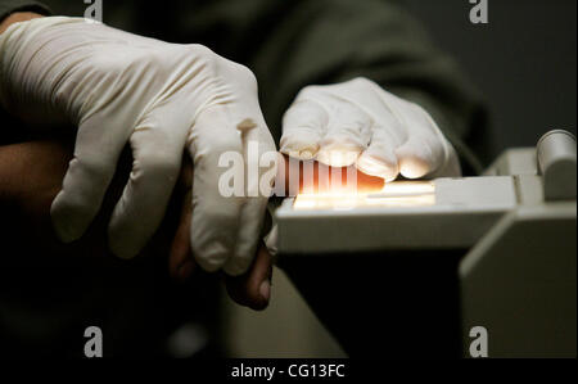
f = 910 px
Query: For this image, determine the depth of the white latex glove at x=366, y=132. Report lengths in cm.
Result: I'd say 51.7 cm.
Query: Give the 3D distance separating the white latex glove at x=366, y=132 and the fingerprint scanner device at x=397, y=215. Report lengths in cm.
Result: Around 9.6 cm.
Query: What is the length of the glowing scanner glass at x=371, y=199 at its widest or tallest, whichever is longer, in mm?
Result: 73 mm or so.
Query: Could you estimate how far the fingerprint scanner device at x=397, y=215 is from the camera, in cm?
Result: I'd estimate 43.3 cm.
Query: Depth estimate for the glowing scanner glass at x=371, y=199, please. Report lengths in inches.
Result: 18.4 in from the camera.
